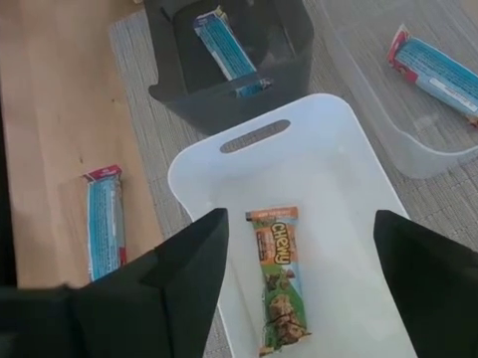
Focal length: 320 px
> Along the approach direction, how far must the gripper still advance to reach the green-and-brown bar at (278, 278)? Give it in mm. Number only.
111
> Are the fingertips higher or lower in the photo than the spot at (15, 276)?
higher
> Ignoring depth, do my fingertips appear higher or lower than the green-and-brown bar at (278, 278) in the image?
higher
